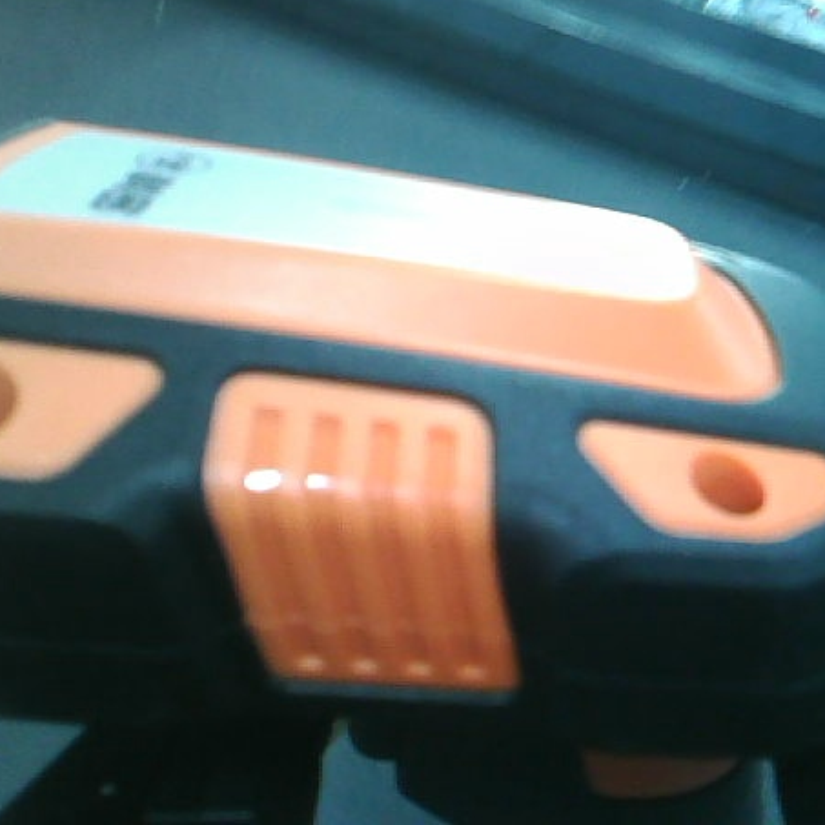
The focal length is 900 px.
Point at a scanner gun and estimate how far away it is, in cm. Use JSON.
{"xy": [416, 463], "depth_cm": 6.0}
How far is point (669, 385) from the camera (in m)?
0.067
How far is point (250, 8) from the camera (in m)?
0.728
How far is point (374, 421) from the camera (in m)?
0.062
